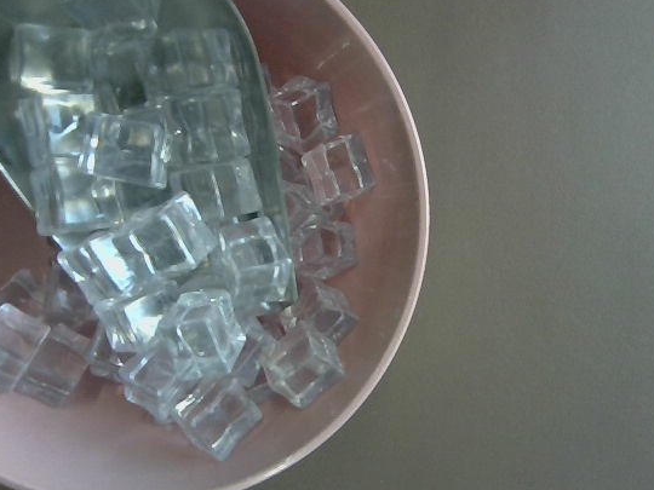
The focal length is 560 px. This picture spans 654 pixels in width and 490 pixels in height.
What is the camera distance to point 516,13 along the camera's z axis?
0.287 m

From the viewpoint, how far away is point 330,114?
0.237 m

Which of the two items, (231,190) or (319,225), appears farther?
(319,225)

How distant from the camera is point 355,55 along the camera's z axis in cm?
19.6

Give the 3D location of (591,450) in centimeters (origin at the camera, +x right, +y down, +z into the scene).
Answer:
(14.7, 11.4, 31.1)

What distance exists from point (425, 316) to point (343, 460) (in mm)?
90

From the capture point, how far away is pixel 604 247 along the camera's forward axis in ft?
0.988

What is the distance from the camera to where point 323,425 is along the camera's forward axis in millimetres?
201

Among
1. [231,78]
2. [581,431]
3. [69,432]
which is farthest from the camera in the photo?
[581,431]

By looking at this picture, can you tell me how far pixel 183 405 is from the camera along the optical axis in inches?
8.40

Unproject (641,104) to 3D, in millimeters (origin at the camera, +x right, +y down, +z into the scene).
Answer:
(165, -74, 296)

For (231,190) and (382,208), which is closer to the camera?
(231,190)

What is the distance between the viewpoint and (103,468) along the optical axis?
0.687 ft

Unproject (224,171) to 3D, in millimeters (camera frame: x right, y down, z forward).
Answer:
(-36, -26, 198)

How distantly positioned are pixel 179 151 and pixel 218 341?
68 millimetres

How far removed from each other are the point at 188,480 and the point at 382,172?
13.8cm

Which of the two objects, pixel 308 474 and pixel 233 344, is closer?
pixel 233 344

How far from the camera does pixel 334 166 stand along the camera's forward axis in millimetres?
232

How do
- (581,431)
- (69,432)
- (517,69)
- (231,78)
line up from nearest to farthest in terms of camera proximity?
1. (231,78)
2. (69,432)
3. (517,69)
4. (581,431)

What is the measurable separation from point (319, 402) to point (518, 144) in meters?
0.172

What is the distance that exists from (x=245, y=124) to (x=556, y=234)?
186 millimetres

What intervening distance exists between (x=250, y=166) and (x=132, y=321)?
0.070 m

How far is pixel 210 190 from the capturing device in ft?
0.644
